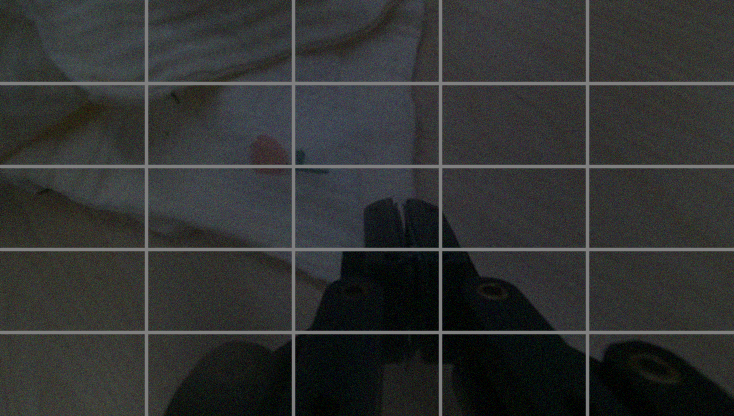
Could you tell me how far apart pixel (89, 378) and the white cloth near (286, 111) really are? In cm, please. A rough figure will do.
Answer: roughly 11 cm
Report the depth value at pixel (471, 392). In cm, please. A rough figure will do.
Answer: roughly 6 cm
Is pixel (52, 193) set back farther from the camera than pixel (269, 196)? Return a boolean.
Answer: true
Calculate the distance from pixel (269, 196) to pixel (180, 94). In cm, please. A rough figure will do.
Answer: roughly 6 cm
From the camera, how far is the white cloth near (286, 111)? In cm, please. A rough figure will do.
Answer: roughly 13 cm
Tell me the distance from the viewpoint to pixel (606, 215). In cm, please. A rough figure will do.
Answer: roughly 12 cm
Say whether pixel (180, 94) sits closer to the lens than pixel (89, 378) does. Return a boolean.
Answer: false
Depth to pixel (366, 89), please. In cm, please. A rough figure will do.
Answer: roughly 14 cm
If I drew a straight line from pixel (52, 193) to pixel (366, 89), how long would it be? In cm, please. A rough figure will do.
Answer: roughly 15 cm
